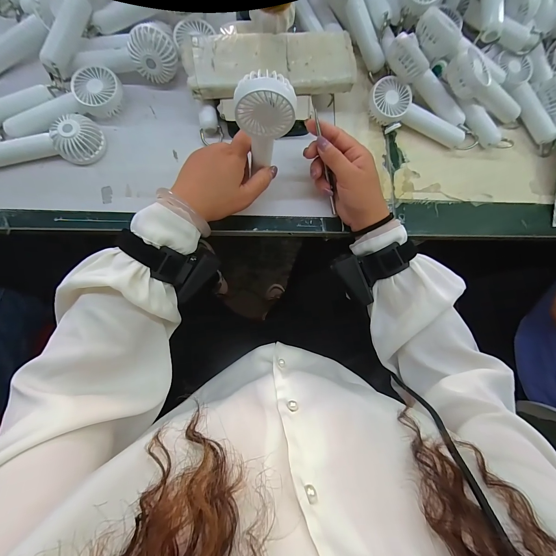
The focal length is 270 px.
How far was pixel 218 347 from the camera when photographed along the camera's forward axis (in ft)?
1.668

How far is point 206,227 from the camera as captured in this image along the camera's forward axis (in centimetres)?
30.1

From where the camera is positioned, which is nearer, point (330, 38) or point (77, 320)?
point (77, 320)

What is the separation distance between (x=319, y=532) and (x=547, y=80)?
62.3 centimetres

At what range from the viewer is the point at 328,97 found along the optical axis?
397mm

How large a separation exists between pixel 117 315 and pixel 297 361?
0.670ft

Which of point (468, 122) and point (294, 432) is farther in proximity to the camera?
point (468, 122)

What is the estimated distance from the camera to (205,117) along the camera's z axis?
354mm

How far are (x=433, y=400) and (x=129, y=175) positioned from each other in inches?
17.75

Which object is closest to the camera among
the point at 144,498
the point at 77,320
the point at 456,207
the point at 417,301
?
the point at 144,498

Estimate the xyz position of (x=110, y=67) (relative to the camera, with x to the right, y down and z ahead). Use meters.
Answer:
(-0.215, -0.270, 0.341)

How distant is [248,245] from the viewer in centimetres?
109.4

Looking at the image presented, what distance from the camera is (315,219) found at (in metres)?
0.369

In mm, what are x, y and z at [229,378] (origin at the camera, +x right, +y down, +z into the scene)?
(-59, 123, 326)

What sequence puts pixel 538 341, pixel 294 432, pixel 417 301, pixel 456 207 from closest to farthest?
1. pixel 294 432
2. pixel 417 301
3. pixel 456 207
4. pixel 538 341

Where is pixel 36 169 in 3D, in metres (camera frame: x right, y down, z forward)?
(-0.314, -0.142, 0.347)

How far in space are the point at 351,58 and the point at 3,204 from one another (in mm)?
483

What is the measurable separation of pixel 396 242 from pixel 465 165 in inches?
8.00

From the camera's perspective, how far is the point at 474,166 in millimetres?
401

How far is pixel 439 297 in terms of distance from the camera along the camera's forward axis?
29.9cm

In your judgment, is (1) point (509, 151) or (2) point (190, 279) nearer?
(2) point (190, 279)

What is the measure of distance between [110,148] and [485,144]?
1.745ft

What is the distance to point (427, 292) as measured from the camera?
302 mm
